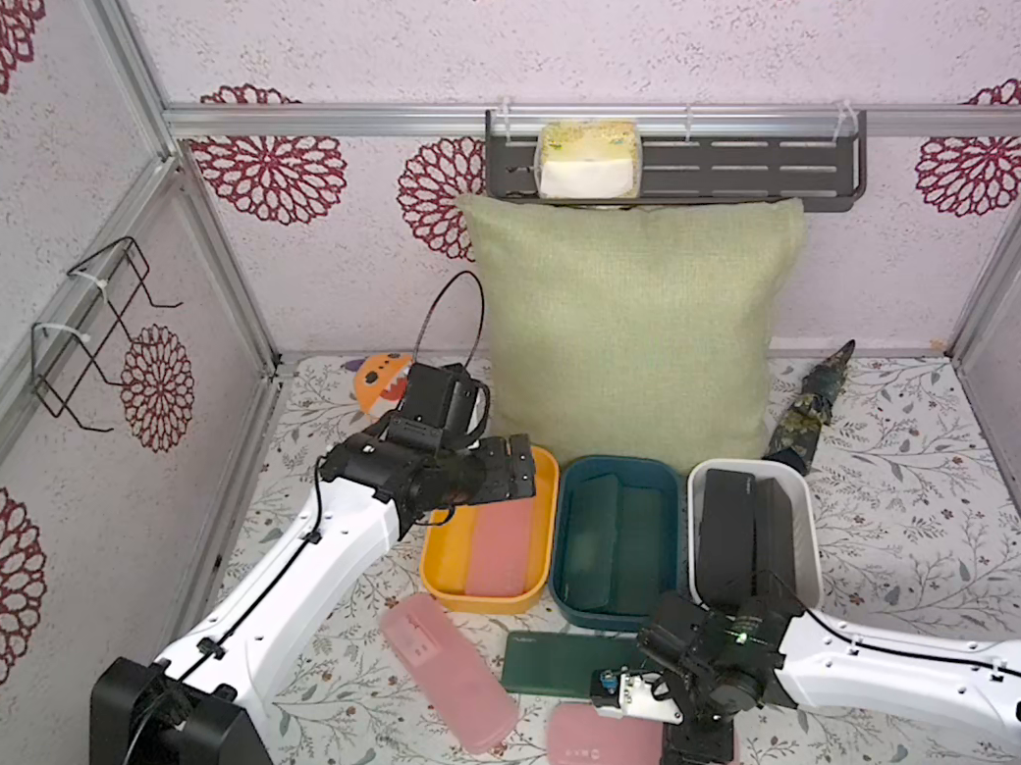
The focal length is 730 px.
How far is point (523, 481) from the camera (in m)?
0.750
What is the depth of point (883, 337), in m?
1.266
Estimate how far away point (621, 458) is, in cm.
102.7
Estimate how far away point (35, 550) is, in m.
0.758
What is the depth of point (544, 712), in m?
0.860
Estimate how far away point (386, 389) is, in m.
1.083
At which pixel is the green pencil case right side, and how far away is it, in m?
(592, 500), 1.024 m
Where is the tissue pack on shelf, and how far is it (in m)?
(577, 159), 0.921 m
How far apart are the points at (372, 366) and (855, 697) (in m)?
0.819
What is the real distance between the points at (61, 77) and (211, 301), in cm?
38.6
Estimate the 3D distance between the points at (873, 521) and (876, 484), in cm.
6.8
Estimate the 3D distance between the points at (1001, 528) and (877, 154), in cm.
55.3
